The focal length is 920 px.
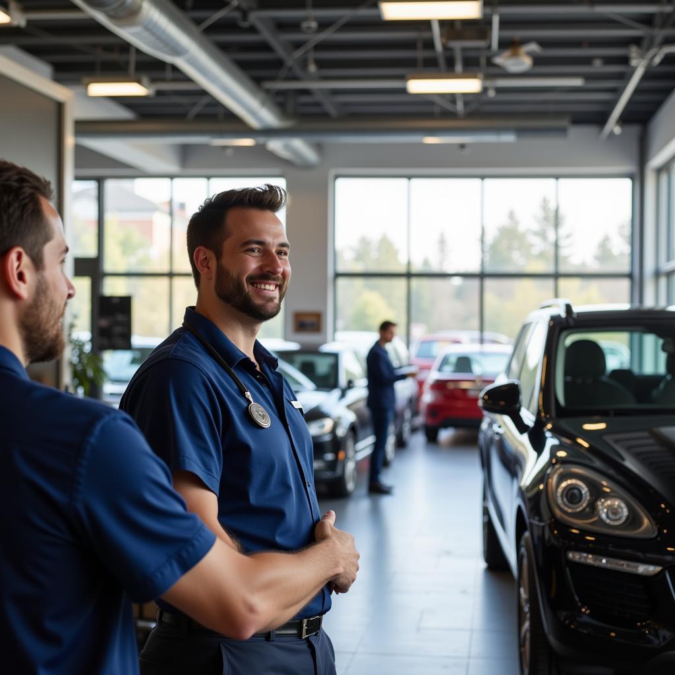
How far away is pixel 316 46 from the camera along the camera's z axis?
11820mm

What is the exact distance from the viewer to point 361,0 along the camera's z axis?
998 cm

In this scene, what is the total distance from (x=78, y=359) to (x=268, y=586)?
9.50 metres

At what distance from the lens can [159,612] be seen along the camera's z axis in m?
2.09

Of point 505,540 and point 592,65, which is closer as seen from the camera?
point 505,540

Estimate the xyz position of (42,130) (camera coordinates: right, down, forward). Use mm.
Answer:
(-2800, -1962, 8773)

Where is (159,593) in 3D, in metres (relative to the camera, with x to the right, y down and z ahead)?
(-0.24, 0.35, 1.26)

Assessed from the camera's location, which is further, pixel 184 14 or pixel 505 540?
pixel 184 14

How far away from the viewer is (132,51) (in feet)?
37.2

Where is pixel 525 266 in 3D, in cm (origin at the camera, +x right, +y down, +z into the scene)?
(366, -138, 1802)

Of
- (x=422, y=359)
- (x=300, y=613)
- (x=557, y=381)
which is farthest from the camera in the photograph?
(x=422, y=359)

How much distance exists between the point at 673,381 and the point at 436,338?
13363 mm

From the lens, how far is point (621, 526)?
3.23 meters

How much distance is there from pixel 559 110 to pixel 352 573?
15.2m

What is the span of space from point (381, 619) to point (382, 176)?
13.9 metres

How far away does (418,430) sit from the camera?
52.9 ft

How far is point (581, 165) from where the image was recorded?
1720 centimetres

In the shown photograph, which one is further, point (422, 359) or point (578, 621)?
point (422, 359)

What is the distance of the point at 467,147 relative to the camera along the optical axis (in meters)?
17.4

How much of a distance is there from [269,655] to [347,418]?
7.15 meters

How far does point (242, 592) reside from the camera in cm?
138

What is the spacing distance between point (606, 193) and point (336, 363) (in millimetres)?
9781

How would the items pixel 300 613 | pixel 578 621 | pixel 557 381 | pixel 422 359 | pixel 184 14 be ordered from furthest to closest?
pixel 422 359 > pixel 184 14 > pixel 557 381 > pixel 578 621 > pixel 300 613
